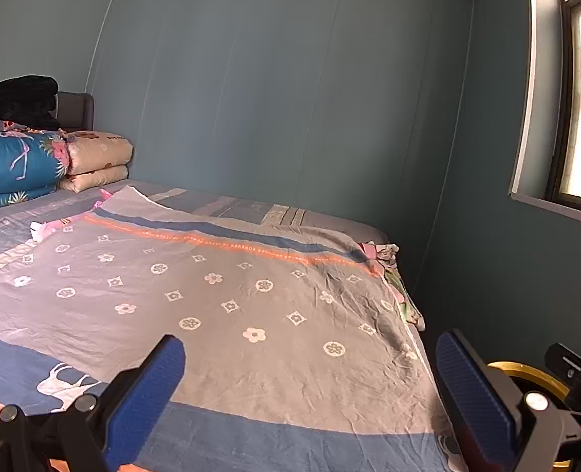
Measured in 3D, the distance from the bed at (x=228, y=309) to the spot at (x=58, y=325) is 37.1 cm.
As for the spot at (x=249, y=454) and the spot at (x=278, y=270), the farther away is the spot at (x=278, y=270).
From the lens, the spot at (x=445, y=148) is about 168.9 cm away.
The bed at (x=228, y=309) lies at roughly 67.0 cm from the camera.
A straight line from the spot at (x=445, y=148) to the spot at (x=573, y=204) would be 103.3 cm long.
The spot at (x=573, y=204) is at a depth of 74.5 cm.
